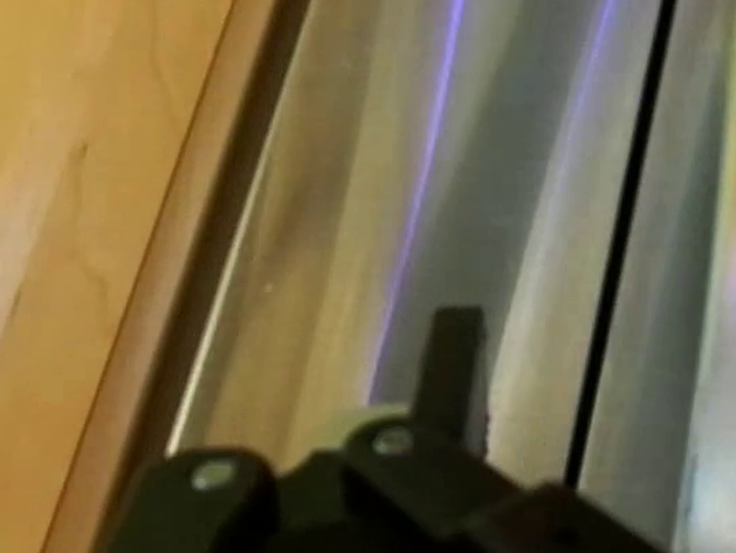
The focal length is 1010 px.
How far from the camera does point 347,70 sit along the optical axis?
0.702 ft

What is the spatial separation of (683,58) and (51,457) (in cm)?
18.3

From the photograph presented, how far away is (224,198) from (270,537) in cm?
18.1

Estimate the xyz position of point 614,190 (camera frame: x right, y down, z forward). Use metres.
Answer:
(0.051, -0.018, 0.202)

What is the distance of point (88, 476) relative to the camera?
0.271 metres

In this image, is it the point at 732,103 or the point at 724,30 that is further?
the point at 724,30

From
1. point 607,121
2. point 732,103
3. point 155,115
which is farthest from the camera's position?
point 155,115

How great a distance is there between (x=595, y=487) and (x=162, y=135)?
0.164 meters

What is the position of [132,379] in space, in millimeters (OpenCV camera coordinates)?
(-58, 26, 276)

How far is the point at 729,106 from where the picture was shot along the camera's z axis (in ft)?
0.597

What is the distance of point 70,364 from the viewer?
279 millimetres

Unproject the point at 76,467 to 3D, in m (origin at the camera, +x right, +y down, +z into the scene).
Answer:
(-0.071, 0.048, 0.273)

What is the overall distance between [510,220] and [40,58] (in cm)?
16.4

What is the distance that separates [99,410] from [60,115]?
83 mm

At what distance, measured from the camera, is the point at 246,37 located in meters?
0.297

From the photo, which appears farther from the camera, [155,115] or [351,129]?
[155,115]

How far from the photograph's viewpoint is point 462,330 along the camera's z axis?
0.146m

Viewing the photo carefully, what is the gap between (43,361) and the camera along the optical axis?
281 millimetres

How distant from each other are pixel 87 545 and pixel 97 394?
0.122ft

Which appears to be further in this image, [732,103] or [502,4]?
[502,4]

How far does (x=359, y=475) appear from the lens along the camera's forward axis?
0.113 meters

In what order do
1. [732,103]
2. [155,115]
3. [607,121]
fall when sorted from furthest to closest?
[155,115]
[607,121]
[732,103]

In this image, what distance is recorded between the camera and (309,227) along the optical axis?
0.675 ft
